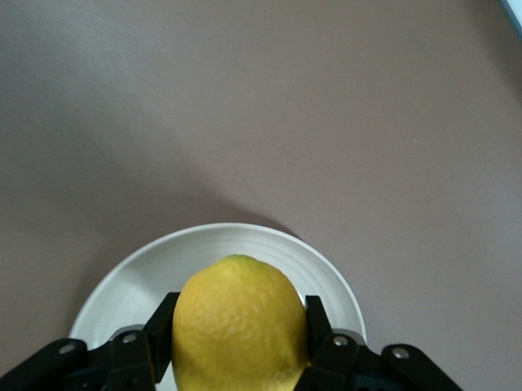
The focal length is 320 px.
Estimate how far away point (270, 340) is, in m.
0.120
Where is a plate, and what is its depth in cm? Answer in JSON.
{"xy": [129, 293], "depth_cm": 20.2}
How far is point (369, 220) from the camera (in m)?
0.246
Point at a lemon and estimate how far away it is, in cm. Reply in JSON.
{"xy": [240, 319], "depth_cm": 12.0}
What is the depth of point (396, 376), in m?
0.101
